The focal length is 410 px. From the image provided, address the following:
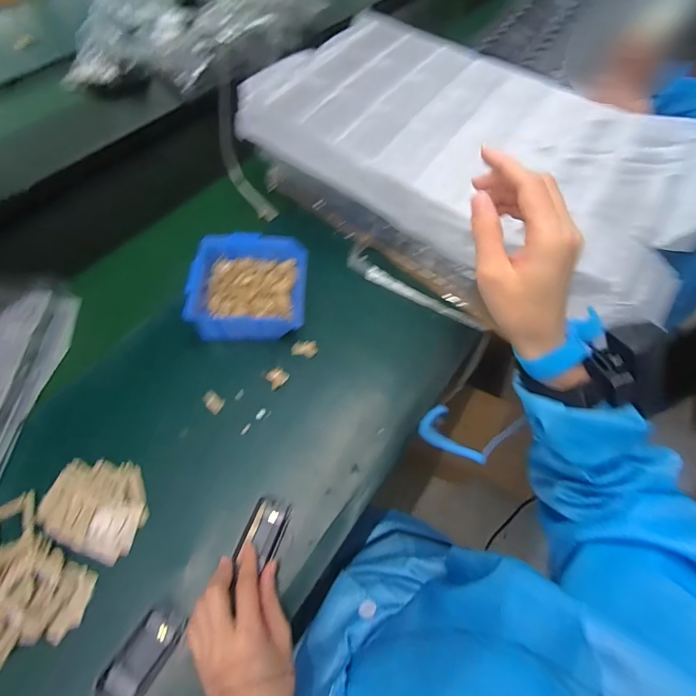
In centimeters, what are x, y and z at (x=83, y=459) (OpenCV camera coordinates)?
(-28.2, 11.6, 45.0)

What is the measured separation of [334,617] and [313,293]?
0.386m

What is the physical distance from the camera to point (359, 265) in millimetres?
588

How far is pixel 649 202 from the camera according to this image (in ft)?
1.495

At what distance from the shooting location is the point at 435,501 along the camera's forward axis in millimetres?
1166

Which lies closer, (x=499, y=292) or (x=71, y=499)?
(x=499, y=292)

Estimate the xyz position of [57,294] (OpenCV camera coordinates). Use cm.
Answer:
(-38.1, -7.4, 53.3)

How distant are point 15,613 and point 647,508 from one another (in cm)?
52.5

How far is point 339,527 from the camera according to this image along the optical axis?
0.441 meters

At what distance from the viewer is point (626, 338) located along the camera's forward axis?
29.2 centimetres

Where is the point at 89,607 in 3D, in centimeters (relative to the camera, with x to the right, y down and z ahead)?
(-23.7, 23.5, 40.0)

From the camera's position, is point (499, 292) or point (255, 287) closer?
point (499, 292)

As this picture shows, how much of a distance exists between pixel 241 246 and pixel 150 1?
879 mm

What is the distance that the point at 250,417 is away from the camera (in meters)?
0.484

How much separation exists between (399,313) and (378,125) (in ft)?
0.812

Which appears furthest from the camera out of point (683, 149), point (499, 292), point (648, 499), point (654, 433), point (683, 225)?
point (654, 433)

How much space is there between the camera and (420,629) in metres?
0.337

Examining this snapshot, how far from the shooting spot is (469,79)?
54.3cm

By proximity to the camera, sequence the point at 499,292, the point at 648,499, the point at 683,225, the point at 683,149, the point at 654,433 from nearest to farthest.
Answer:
the point at 499,292, the point at 648,499, the point at 683,225, the point at 683,149, the point at 654,433

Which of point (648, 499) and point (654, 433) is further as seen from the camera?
point (654, 433)

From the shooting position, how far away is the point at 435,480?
3.841 ft

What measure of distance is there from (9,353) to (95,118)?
621 millimetres

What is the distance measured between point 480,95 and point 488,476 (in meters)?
0.919
